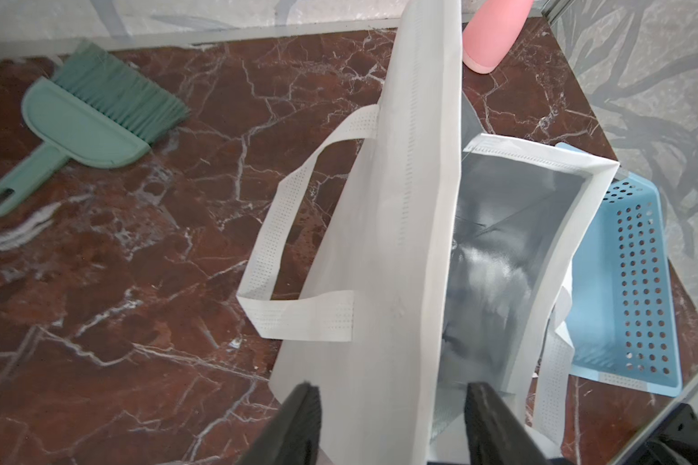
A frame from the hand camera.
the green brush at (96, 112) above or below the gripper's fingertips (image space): Above
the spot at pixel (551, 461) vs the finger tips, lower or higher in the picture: Lower
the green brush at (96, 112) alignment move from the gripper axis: Left by 0.33 m; up by 0.04 m
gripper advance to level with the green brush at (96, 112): 0.29 m
